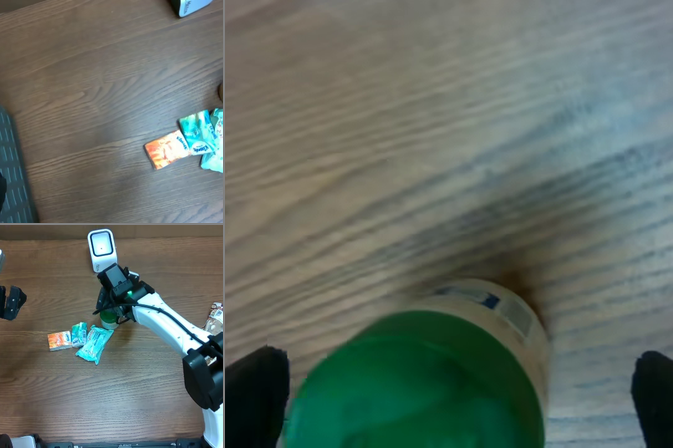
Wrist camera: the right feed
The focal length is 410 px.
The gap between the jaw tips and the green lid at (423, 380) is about 10 mm.
